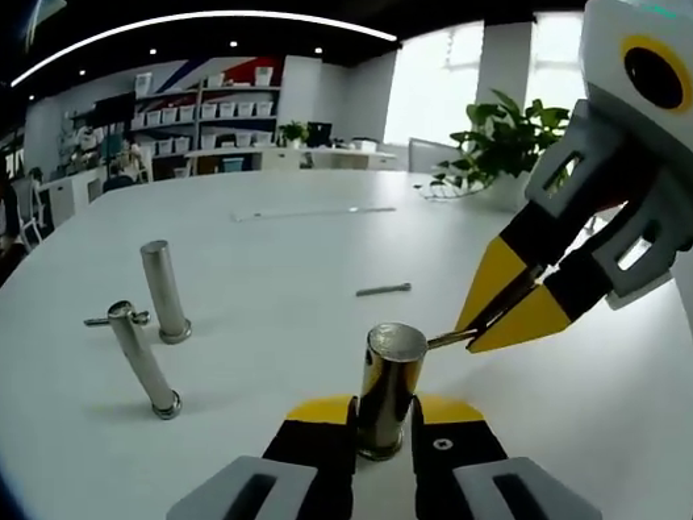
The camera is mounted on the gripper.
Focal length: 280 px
Input: how far is it the point at x=481, y=294 to the point at x=274, y=303
In inches, please. Digits only.
Output: 6.2
Input: From this vantage point, how far off is the point at x=291, y=221? In inches, please. Digits only.
Output: 16.1
Input: Between the point at x=409, y=379 and the point at x=291, y=221, what's the distance? In inches, please. Digits only.
Output: 13.9
Input: Which object has the greater depth, the point at x=274, y=261 or the point at x=274, y=303?
Output: point at x=274, y=261
Input: Of the point at x=481, y=294 and the point at x=409, y=379, which has the smaller depth?
Output: point at x=409, y=379
Input: I'd like to know how much farther the point at x=176, y=107 is than the point at x=330, y=253 from where the camera is. In inches, please. Digits only.
Output: 139.3
Input: How far is it from the point at x=176, y=107 over to the point at x=274, y=261? In inches, please. Digits only.
Output: 216.1
